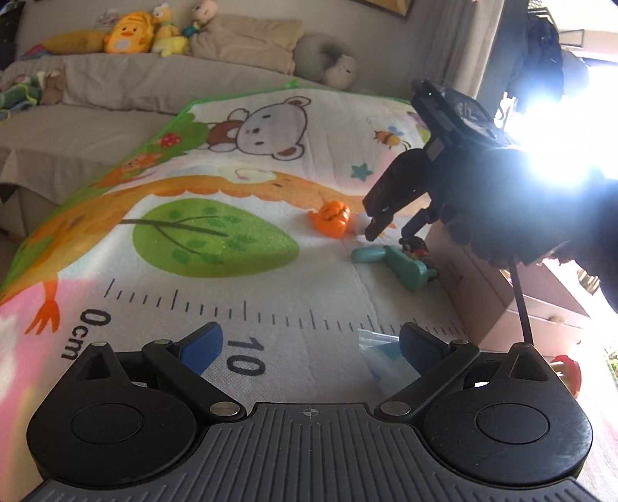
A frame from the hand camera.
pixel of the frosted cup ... Not found.
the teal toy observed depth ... 12.4 inches.
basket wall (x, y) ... No basket wall in this image.
